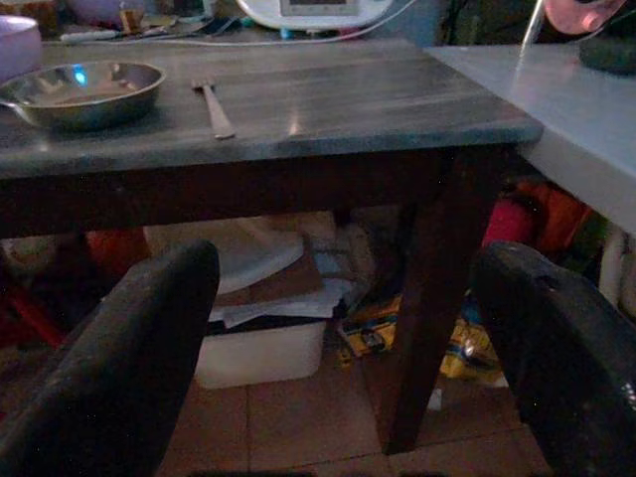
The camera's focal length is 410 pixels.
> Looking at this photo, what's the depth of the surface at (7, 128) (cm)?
~33.1cm
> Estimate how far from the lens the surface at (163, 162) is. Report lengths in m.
~0.321m
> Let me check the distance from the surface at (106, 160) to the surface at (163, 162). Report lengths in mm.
~42mm
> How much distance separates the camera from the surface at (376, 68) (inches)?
~19.3in
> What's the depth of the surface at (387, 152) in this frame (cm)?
~35.0cm
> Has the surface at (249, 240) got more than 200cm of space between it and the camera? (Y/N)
N
